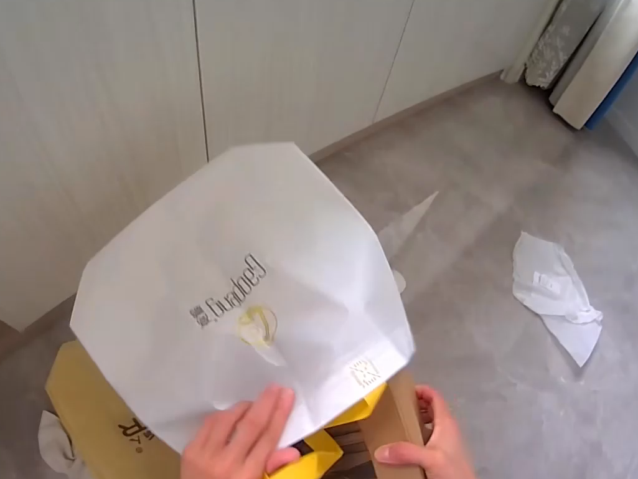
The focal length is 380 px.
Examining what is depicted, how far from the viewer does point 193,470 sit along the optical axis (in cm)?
26.3

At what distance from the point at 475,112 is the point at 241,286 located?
1000 mm

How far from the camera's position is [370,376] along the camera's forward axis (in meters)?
0.29

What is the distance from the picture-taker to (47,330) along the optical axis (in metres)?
0.55

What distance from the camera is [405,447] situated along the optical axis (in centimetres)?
31.2

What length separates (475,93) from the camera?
112.3cm

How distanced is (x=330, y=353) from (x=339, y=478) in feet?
0.53

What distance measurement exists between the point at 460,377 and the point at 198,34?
683 millimetres

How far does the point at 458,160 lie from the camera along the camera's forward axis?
0.93m

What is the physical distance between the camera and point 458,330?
0.69 m

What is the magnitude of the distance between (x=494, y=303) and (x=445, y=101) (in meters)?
0.62

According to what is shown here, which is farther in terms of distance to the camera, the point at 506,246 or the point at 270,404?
the point at 506,246

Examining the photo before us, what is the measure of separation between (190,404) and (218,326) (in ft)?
0.26

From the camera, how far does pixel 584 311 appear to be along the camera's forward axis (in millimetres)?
771

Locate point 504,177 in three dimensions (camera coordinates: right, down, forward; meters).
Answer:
(0.504, -0.180, 0.940)

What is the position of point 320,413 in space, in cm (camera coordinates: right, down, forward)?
(0.4, 13.8, 28.6)

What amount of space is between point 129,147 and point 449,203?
67.7 cm

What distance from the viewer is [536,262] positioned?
2.689 feet

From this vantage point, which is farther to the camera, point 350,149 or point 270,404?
point 350,149

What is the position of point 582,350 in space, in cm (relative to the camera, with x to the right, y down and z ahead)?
(61.6, 21.6, 69.8)
